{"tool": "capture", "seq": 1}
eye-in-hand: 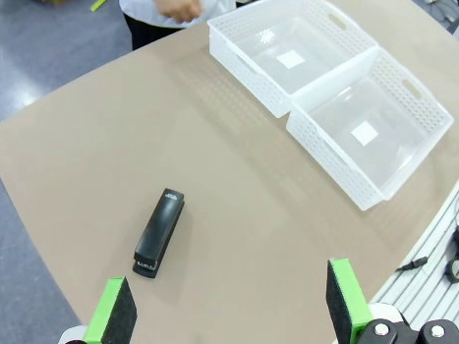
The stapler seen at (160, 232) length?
119 millimetres.
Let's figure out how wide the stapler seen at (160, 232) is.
34 millimetres.
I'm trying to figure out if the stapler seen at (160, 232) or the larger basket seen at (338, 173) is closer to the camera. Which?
The stapler.
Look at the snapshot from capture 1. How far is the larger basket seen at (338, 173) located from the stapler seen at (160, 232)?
294 millimetres.
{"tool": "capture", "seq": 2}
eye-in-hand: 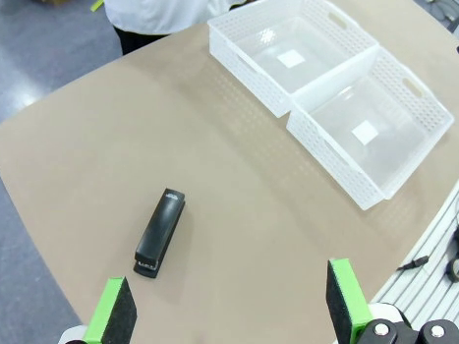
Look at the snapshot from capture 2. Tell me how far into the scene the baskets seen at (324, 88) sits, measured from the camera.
584 millimetres.
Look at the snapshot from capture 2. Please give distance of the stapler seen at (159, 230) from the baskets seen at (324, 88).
378 millimetres.
